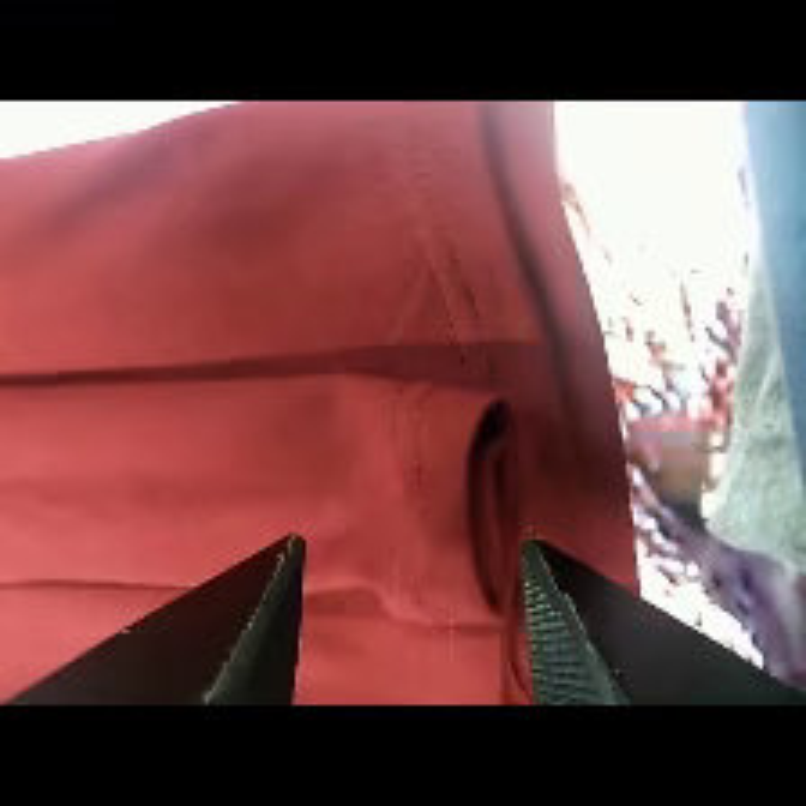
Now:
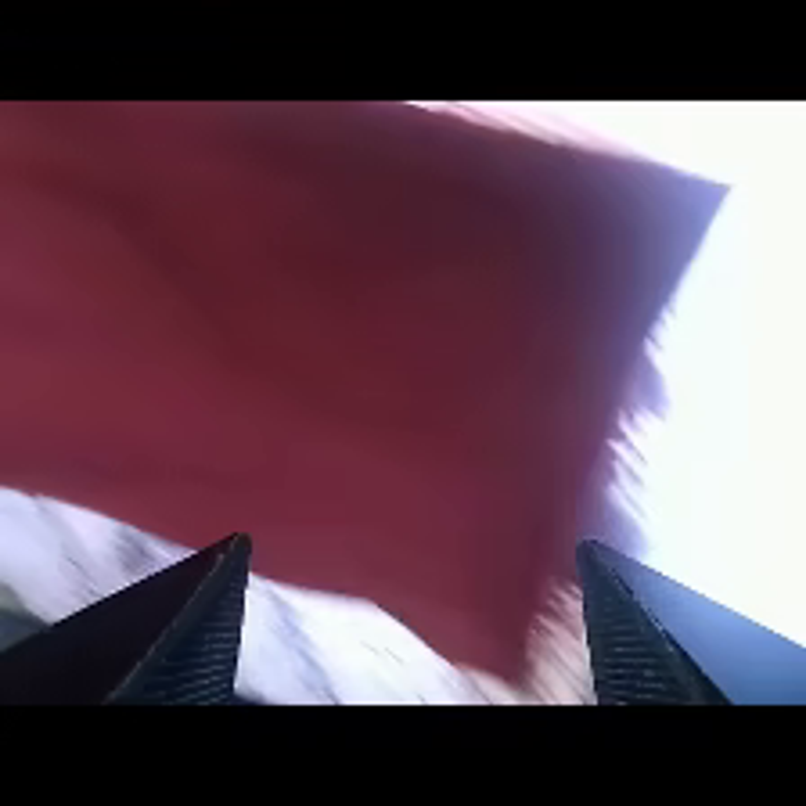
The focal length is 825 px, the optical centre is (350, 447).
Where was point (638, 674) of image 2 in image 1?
on the gripper
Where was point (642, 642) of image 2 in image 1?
on the gripper
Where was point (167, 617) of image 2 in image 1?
on the gripper
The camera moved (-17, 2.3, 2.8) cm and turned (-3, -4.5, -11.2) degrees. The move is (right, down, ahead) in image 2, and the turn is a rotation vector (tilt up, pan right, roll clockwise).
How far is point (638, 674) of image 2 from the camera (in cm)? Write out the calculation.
Match in image 1: it moves with the camera, so can't triangulate
Depth ≈ 13.7 cm
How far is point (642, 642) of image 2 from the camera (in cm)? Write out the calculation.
Match in image 1: it moves with the camera, so can't triangulate
Depth ≈ 13.8 cm
